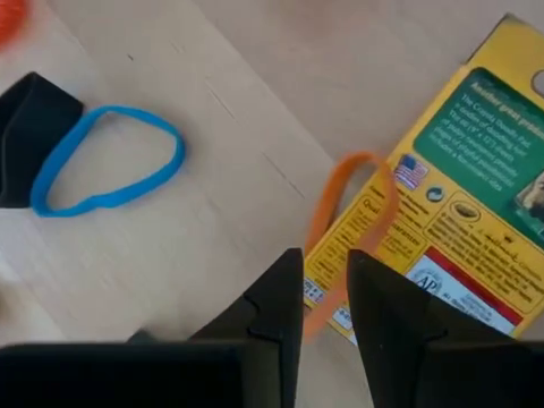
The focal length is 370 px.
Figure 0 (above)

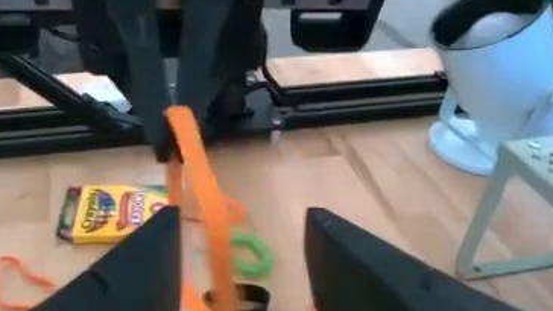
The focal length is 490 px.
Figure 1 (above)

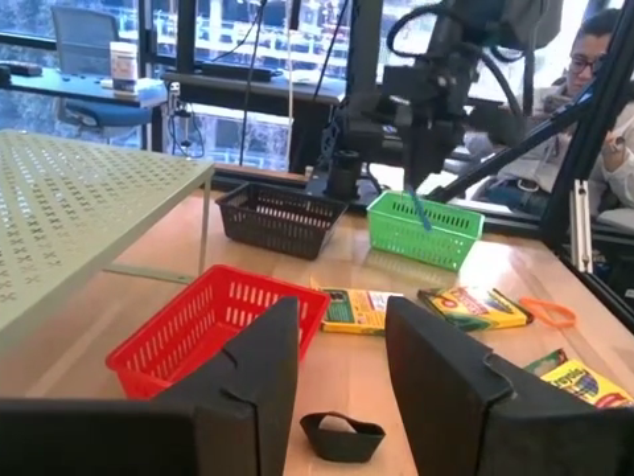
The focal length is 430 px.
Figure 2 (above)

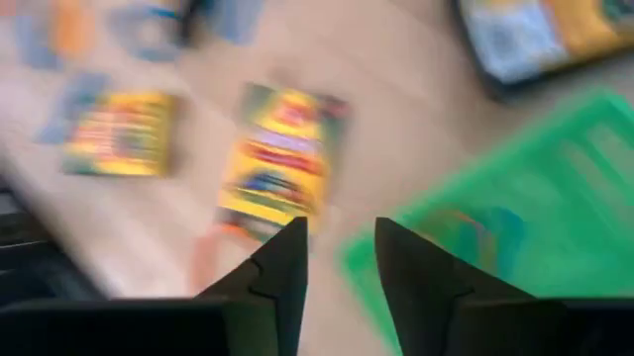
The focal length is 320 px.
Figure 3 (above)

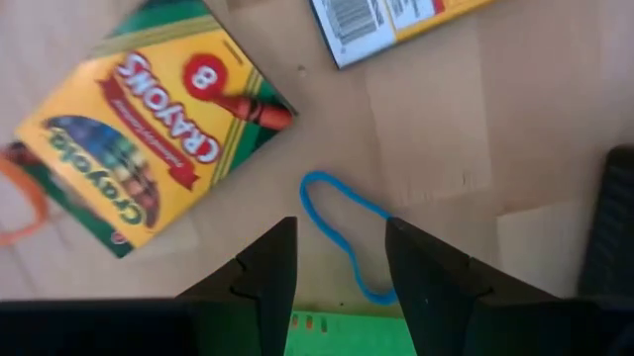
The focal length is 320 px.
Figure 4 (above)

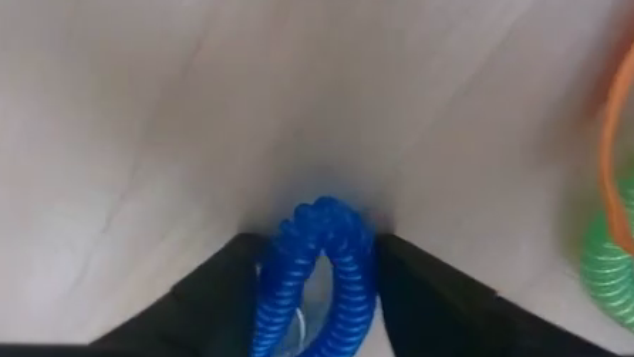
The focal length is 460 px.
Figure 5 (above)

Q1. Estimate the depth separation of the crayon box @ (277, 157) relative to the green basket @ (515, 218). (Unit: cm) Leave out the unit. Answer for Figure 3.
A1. 3.6

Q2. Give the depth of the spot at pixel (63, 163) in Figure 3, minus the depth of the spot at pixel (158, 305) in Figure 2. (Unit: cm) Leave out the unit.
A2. -10.5

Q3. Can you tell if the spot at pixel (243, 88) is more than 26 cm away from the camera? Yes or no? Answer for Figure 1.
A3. yes

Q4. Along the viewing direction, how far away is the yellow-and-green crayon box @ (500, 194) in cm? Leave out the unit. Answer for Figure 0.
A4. 11.5

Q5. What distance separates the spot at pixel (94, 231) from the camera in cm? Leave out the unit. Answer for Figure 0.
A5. 16.3

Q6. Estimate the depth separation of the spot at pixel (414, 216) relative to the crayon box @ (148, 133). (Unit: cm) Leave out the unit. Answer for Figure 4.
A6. 2.1

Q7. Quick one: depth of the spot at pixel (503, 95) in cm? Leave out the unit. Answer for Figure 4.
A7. 13.5

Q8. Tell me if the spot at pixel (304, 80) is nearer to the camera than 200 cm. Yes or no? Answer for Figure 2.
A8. yes

